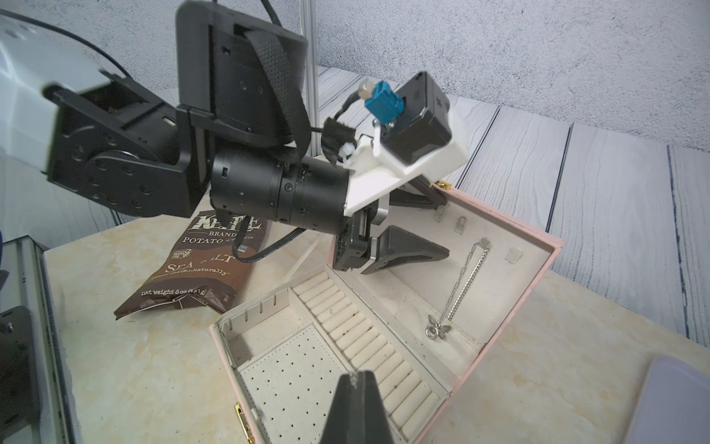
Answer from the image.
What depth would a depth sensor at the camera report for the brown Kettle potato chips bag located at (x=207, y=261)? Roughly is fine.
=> 42 centimetres
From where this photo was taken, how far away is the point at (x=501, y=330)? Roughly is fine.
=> 22 centimetres
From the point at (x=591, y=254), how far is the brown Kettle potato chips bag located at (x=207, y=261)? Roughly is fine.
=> 68 centimetres
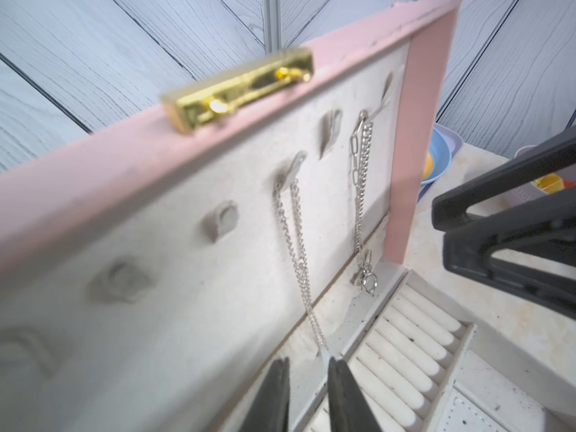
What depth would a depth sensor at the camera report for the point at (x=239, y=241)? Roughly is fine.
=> 9 centimetres
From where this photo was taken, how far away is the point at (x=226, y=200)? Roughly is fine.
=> 8 centimetres
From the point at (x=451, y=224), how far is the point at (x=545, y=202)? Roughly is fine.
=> 4 centimetres
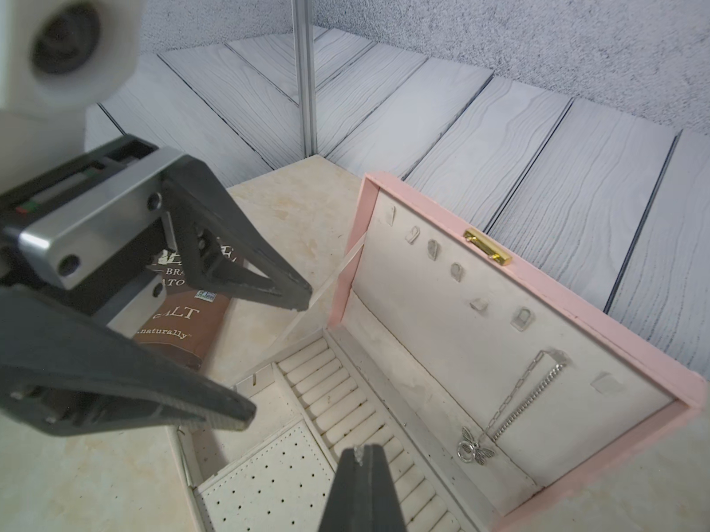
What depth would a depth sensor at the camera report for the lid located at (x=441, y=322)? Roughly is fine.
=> 24 centimetres
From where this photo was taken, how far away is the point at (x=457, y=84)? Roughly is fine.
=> 51 centimetres
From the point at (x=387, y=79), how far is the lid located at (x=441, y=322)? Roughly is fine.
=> 51 centimetres
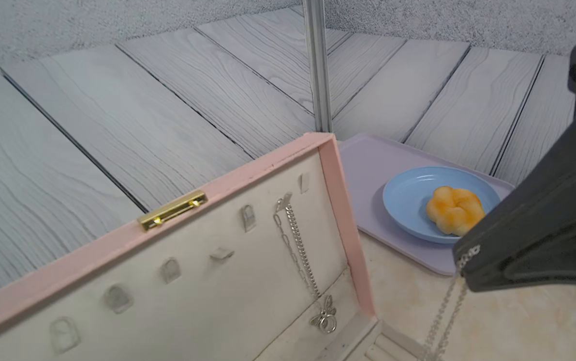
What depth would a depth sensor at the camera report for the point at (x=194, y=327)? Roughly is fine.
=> 20 centimetres
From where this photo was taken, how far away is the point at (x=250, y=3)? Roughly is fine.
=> 67 centimetres
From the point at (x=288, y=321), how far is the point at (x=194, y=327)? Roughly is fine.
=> 7 centimetres
